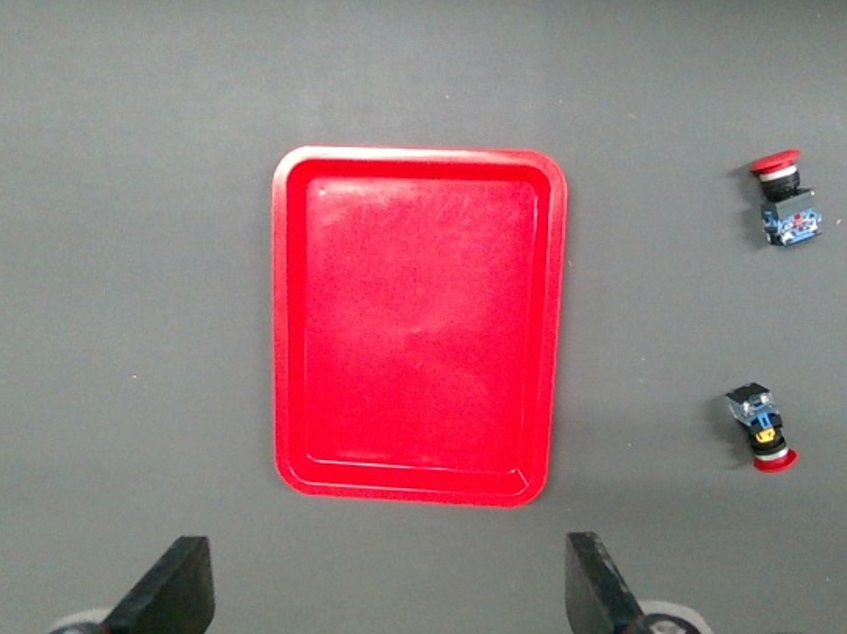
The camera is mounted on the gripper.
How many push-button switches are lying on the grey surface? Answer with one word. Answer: Two
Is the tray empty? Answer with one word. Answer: Yes
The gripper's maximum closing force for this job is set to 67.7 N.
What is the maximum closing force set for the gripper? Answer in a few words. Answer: 67.7 N
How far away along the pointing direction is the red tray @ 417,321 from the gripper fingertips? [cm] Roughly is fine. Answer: 43 cm
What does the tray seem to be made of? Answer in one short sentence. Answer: It seems to be made of plastic.
